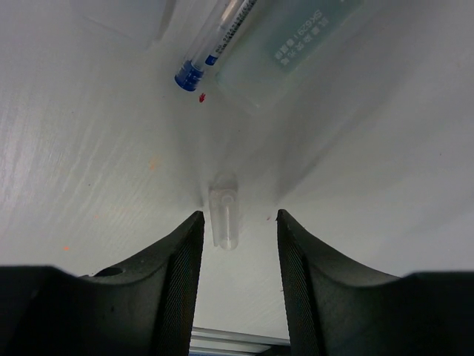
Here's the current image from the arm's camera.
how far is the blue pen at <227, 15> away from the gripper tips
[1] 20 centimeters [2] 9 centimeters
2

